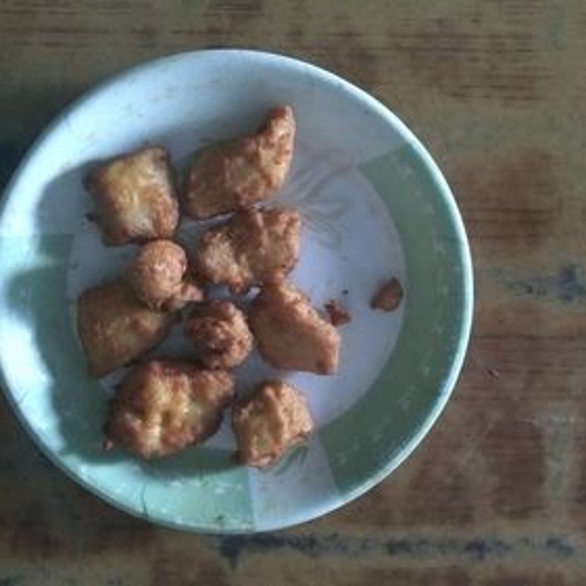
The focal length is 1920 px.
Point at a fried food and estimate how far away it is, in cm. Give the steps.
Location: (167, 407)
Opposite edges: (105, 430), (232, 382)
Span in the image = sqrt((232 - 105)**2 + (430 - 382)**2) = 136 px
Actual span ~ 5.0 cm
Depth = focal length * actual span / span in the image = 1920 * 5.0 / 136 = 70.6 cm
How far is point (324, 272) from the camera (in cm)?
72.4
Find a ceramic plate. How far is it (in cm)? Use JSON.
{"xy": [338, 259], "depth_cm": 72.5}
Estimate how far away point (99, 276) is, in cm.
71.4
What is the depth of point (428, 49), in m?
0.722
